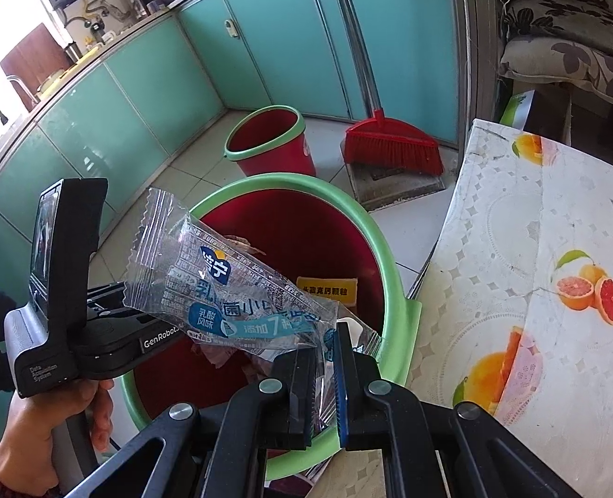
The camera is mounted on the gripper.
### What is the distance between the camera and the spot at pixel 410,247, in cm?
71.5 cm

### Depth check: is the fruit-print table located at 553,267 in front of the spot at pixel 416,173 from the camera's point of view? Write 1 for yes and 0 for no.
1

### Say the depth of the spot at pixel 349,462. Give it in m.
0.142 m

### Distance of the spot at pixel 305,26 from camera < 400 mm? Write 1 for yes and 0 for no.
0

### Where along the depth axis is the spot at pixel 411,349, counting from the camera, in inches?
6.4 in

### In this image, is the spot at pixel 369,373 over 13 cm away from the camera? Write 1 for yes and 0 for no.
0

